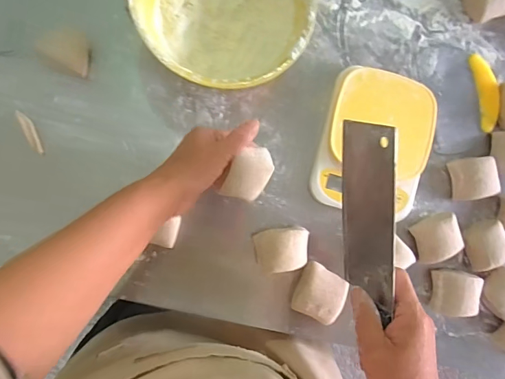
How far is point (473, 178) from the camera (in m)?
0.560
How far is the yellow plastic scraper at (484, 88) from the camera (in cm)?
60.2
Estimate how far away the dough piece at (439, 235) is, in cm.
56.4
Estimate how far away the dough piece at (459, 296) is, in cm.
57.0
